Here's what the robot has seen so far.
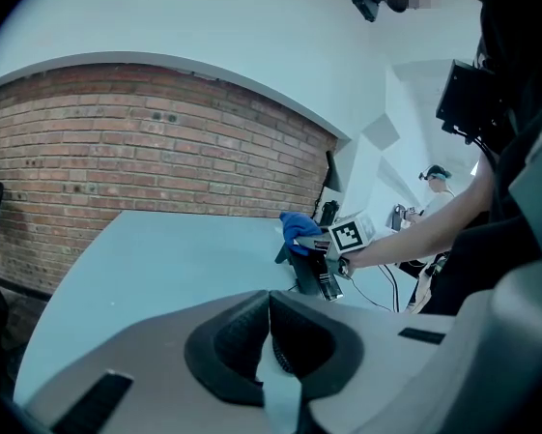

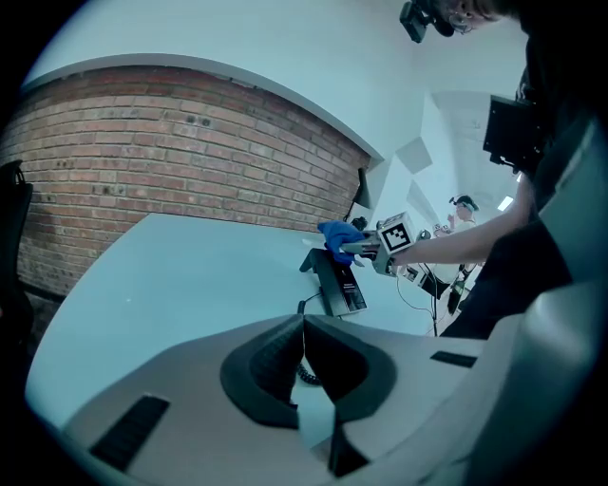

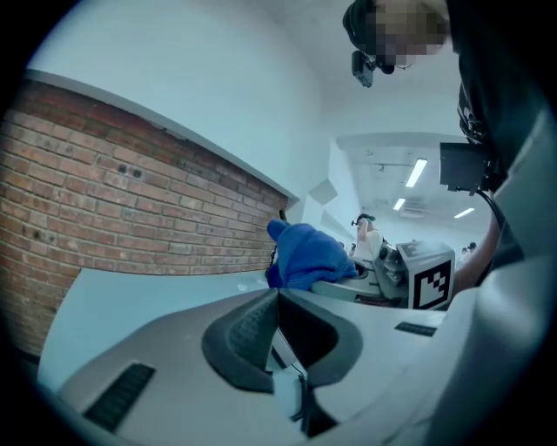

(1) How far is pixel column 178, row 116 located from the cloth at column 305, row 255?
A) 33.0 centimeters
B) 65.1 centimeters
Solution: B) 65.1 centimeters
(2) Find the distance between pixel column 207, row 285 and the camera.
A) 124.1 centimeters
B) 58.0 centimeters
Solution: B) 58.0 centimeters
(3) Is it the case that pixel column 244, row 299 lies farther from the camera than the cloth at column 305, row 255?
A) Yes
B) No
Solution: B) No
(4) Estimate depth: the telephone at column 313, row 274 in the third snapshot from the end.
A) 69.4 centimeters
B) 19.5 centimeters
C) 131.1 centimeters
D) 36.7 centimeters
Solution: D) 36.7 centimeters
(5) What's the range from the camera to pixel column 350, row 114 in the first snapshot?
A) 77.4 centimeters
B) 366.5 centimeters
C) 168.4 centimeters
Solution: A) 77.4 centimeters
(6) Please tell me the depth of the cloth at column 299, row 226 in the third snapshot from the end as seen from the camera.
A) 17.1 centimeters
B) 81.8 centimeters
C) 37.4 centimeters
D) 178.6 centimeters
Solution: C) 37.4 centimeters
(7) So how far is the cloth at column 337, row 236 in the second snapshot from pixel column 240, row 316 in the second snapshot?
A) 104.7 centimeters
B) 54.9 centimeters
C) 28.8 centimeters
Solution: C) 28.8 centimeters
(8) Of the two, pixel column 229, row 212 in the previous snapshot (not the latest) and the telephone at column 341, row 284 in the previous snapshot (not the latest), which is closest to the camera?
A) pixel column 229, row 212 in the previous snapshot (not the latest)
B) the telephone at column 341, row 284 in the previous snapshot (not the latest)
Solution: B) the telephone at column 341, row 284 in the previous snapshot (not the latest)
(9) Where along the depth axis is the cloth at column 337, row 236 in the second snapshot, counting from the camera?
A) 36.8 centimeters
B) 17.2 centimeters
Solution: A) 36.8 centimeters
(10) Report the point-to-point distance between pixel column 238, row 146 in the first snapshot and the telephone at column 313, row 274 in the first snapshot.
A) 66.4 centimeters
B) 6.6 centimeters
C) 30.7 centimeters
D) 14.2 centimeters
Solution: A) 66.4 centimeters
